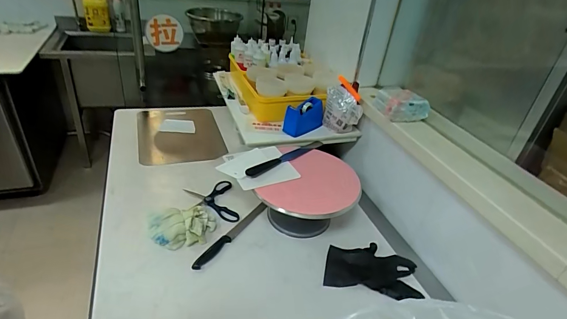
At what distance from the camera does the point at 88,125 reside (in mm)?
2388

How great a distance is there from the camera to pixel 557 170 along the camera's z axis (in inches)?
31.98

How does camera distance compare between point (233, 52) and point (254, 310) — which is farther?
point (233, 52)

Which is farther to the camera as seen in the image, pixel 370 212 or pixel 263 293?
pixel 370 212

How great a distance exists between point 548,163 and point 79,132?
2.665m

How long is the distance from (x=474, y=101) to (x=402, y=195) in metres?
0.449

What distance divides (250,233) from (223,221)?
0.266 feet

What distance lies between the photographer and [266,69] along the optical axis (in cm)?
115.8

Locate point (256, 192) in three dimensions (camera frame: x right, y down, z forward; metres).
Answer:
(-0.063, 0.078, 0.805)

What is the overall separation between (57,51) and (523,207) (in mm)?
2331

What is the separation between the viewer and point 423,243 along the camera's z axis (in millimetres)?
952

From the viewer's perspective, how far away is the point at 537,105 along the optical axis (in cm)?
76.8

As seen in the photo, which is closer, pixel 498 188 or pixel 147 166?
pixel 498 188

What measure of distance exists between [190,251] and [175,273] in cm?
6.0

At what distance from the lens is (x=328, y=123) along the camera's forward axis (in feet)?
3.535

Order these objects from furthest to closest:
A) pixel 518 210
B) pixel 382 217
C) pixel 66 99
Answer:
pixel 66 99 > pixel 382 217 > pixel 518 210

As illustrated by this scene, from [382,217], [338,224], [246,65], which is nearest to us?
[338,224]

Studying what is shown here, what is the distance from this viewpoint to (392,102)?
0.918m

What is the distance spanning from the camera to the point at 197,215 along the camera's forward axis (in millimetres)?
872

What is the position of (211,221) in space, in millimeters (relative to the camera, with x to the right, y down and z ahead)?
(-188, 161, 883)

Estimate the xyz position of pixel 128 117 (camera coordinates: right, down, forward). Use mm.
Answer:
(-601, -165, 1326)

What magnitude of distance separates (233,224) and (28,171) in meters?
1.576

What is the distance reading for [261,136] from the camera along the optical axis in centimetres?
101.5
